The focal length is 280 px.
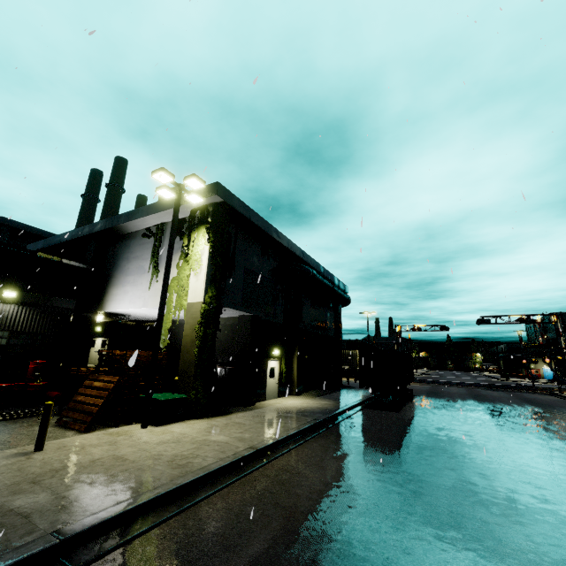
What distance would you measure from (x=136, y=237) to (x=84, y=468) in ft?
45.2

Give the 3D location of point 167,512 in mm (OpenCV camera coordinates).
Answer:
(-2119, 4213, 5195)

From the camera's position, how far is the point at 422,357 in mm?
74562

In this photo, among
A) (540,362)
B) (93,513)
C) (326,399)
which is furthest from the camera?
(540,362)

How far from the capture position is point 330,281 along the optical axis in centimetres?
2750

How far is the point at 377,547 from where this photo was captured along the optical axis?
4555 millimetres

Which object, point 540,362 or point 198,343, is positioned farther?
point 540,362

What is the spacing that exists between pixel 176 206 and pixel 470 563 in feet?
43.4

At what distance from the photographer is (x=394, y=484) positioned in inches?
274

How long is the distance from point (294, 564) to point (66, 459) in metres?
6.21

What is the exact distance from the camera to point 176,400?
440 inches

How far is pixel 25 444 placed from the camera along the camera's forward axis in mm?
8383

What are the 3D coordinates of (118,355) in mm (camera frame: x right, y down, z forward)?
(-6598, 2935, 11383)

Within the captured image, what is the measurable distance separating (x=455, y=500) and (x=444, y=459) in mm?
3048

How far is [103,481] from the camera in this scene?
589 centimetres

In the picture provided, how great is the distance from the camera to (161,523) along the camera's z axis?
4941 mm

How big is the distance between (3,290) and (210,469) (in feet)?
48.6

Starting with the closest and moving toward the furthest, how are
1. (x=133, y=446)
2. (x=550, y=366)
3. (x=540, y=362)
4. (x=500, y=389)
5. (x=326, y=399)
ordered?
(x=133, y=446)
(x=326, y=399)
(x=550, y=366)
(x=500, y=389)
(x=540, y=362)

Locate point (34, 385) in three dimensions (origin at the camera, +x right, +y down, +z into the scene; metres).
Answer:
(-12.00, 4.92, 13.64)

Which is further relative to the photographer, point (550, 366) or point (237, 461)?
point (550, 366)

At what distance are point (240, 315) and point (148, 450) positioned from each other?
30.3 ft

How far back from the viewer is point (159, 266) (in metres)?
15.7

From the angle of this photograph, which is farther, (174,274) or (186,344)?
(174,274)
